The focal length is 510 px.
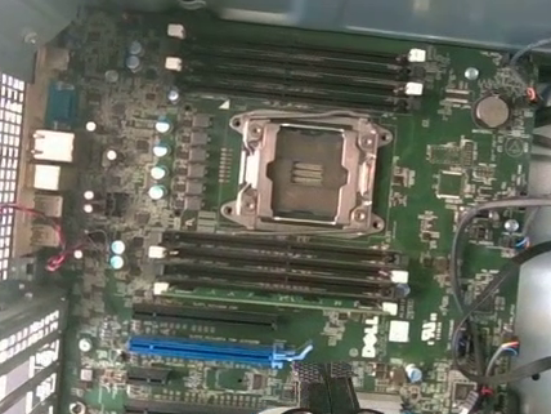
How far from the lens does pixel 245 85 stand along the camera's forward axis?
1.061 ft

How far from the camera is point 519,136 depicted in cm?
32.1

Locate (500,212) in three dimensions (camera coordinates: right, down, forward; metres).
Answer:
(0.145, 0.003, 0.320)

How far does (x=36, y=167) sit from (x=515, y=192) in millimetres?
296

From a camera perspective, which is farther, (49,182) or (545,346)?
(545,346)

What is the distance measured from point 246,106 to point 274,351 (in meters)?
0.155

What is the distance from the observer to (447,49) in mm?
321

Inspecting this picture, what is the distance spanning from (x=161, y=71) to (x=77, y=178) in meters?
0.087

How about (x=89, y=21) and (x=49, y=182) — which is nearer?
(x=49, y=182)

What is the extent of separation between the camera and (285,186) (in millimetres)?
323

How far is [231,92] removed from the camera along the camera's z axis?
324 mm

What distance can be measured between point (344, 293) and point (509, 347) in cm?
10.8

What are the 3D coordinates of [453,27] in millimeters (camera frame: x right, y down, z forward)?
(106, -107, 294)

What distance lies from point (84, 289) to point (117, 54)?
152mm

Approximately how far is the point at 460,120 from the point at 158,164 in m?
0.196

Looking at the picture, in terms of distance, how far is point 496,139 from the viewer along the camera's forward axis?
32.2 cm

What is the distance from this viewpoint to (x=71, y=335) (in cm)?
33.3

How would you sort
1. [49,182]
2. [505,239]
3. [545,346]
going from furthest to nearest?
1. [545,346]
2. [505,239]
3. [49,182]

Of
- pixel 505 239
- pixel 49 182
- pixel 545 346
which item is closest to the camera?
pixel 49 182

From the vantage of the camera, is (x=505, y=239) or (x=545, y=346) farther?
(x=545, y=346)

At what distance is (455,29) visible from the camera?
296 mm

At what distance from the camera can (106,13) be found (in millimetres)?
326

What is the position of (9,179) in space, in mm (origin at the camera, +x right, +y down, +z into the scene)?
(-147, -15, 286)
